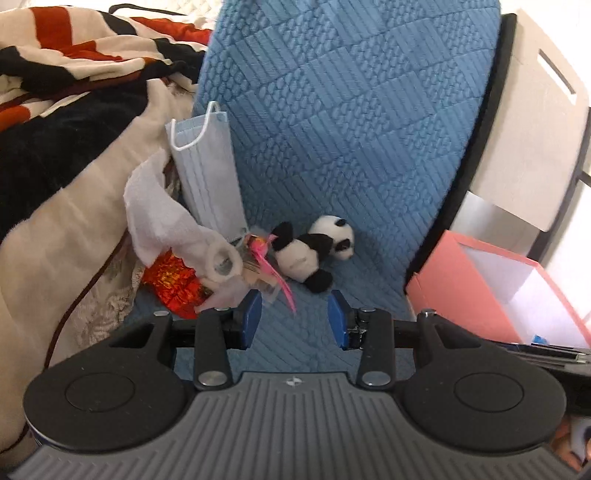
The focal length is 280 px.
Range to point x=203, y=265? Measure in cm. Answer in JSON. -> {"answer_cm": 30.1}
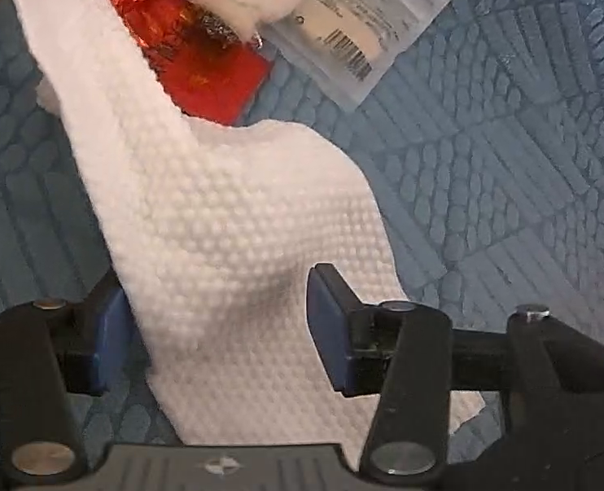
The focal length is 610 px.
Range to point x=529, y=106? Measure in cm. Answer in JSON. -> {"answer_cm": 31.0}
